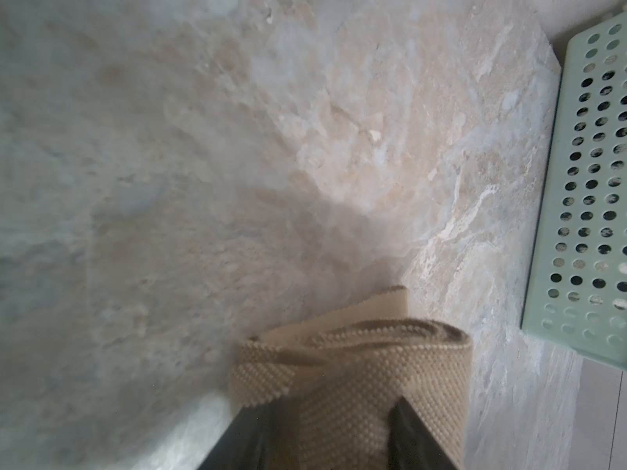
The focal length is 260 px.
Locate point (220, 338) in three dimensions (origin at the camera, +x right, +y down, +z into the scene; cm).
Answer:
(-3.4, 3.6, 10.0)

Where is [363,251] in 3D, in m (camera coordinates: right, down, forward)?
(0.026, 0.009, 0.136)

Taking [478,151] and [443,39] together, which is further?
[478,151]

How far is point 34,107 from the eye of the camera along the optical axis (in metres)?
0.074

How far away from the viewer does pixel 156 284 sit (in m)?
0.089

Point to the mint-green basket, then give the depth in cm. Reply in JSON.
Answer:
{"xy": [605, 182], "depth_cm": 22.8}

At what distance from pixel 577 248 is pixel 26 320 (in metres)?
0.373

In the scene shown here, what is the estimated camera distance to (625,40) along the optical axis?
23.1 cm

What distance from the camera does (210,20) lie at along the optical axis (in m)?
0.094

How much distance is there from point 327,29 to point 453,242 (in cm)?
14.4

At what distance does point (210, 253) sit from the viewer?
0.097 meters

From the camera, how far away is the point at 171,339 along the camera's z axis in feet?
0.300

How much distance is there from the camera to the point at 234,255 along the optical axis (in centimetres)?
10.1

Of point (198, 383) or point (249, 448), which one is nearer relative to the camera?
point (249, 448)

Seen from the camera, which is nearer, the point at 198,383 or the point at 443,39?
the point at 198,383

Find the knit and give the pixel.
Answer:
(368, 366)

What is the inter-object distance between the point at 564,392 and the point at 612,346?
22.4cm

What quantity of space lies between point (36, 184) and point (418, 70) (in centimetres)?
17.3

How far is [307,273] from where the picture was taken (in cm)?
11.8
